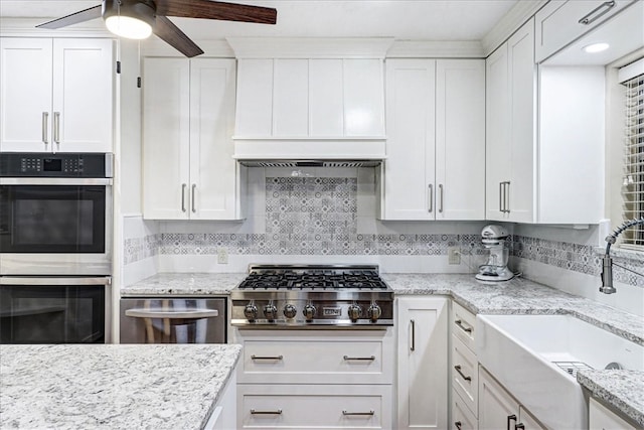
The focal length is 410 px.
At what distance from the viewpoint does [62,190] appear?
2.34 metres

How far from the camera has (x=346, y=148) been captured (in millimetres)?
2623

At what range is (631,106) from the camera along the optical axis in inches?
77.9

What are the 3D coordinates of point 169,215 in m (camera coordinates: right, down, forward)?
(-1.01, 0.00, 2.71)

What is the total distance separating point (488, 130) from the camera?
8.75ft

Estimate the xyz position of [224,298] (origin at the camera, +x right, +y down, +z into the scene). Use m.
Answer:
(-0.57, 0.49, 2.39)

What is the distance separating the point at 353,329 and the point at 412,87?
5.28 ft

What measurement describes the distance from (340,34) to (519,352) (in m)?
2.09

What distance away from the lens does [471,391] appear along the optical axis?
202 centimetres

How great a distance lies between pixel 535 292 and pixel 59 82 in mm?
2986

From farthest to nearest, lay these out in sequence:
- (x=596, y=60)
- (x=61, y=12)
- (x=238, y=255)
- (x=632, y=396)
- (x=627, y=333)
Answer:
(x=238, y=255) > (x=61, y=12) > (x=596, y=60) > (x=627, y=333) > (x=632, y=396)

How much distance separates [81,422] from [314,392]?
5.53 feet

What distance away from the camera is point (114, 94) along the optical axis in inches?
94.4

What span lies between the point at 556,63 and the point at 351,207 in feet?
5.03

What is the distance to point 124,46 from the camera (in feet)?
8.08

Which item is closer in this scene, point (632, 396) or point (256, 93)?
point (632, 396)

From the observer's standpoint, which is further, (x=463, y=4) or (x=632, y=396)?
(x=463, y=4)

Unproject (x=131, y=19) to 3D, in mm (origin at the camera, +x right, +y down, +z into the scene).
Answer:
(-686, -702, 1467)

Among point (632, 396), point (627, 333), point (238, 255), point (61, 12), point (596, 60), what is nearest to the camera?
point (632, 396)

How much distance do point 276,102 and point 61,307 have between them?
69.7 inches

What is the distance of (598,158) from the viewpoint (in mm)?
2045

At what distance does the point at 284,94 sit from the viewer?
105 inches

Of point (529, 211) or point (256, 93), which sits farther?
point (256, 93)
